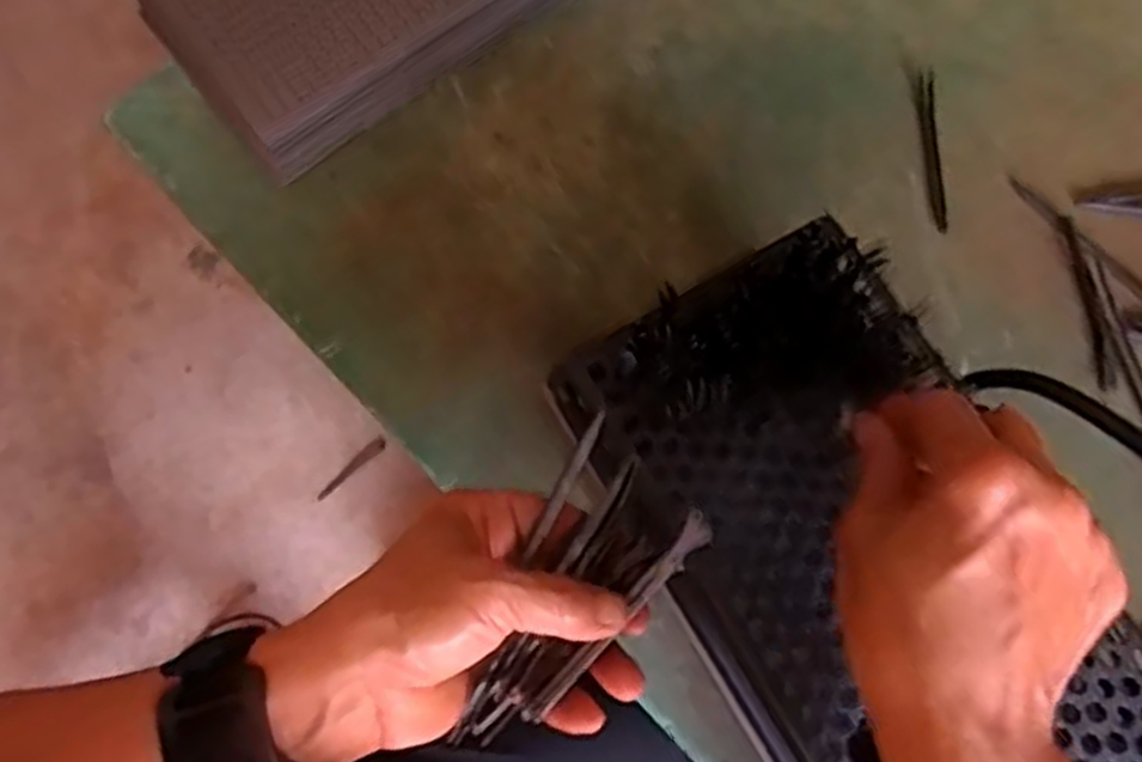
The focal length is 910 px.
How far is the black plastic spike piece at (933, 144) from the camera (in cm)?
50.4
